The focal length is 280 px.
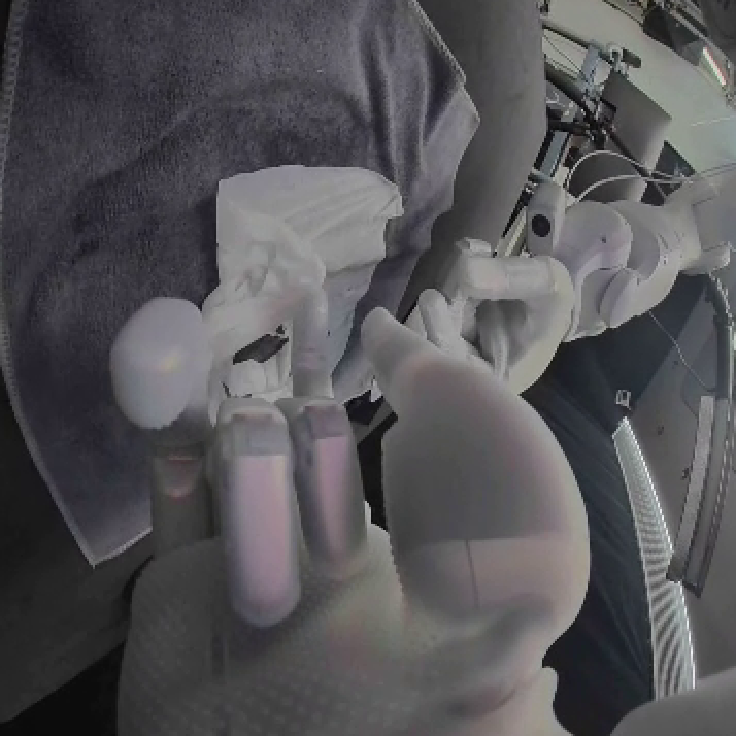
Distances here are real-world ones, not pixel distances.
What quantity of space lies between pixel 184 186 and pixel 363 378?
0.262 m

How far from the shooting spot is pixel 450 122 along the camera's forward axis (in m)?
0.191

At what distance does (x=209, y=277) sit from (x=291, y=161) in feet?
0.192

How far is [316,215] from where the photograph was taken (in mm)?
140

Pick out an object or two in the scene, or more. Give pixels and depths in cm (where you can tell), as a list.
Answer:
- mask (295, 227): 13.2 cm
- mat (159, 67)

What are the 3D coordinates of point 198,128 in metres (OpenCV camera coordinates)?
(-0.059, -0.068, 0.073)

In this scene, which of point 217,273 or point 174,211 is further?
point 217,273

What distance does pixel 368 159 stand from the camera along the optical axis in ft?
0.501

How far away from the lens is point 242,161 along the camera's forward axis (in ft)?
0.317

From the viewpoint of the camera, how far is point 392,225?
0.683ft

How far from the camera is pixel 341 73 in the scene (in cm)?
10.2

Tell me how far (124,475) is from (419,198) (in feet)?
0.864

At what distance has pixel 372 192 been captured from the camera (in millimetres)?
167

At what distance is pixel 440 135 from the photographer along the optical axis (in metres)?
0.190

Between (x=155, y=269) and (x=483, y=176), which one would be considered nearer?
(x=155, y=269)

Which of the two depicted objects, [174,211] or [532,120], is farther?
[532,120]

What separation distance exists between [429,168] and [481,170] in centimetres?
14.3

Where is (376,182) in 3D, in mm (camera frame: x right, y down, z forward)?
(6, -96, 165)
